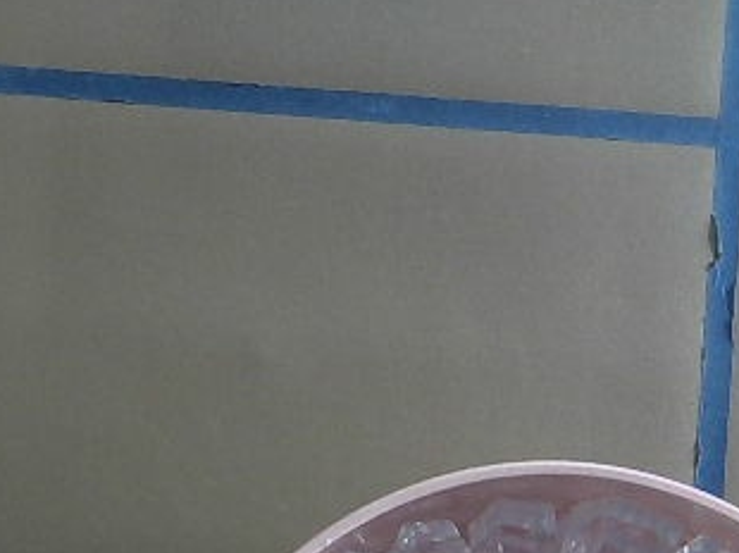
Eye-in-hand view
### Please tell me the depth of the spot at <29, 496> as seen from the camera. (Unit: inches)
Around 14.5in

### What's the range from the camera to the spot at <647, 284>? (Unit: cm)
Around 39.0cm

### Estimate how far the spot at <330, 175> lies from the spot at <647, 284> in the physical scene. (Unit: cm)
Around 11.6cm

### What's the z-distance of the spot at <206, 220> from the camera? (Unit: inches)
Around 15.1in

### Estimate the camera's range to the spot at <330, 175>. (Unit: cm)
Around 38.7cm

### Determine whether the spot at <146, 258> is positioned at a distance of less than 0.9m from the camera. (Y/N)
Y

